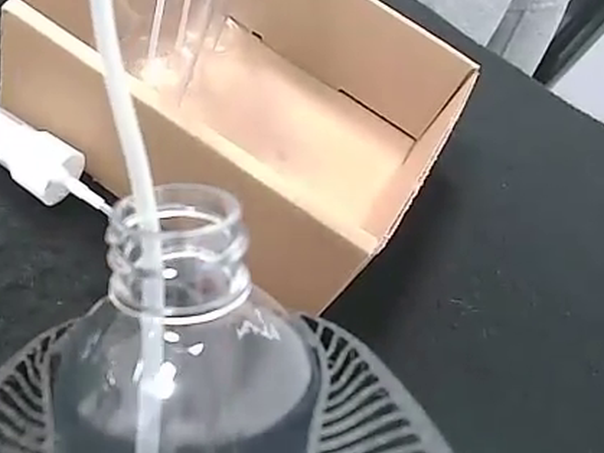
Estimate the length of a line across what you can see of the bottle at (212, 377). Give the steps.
Physical size ≈ 4.2 cm
Endpoints: (56, 377), (317, 377)
Size in pixels = 317 - 56 = 261 px
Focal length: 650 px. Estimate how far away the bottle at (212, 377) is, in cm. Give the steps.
Depth = focal length × physical size / size in pixels = 650 × 4.2 / 261 = 10.5 cm
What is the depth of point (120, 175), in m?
0.245
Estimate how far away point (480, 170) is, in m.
0.322
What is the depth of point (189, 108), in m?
0.289
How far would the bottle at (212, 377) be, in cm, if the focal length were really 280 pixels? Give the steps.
Depth = focal length × physical size / size in pixels = 280 × 4.2 / 261 = 4.5 cm
